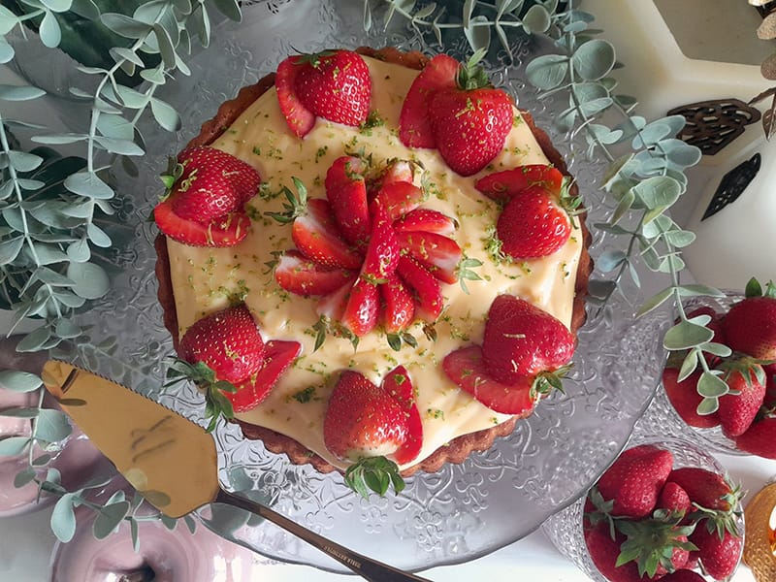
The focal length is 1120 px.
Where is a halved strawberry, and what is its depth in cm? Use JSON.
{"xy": [410, 408], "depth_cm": 58.6}
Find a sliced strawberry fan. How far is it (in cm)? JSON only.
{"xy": [369, 249], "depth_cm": 55.0}
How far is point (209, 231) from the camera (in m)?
0.578
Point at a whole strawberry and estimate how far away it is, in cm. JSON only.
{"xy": [470, 119], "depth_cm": 57.1}
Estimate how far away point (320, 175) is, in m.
0.588
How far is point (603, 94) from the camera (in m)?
0.564
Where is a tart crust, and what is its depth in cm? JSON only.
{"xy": [286, 442], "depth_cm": 61.7}
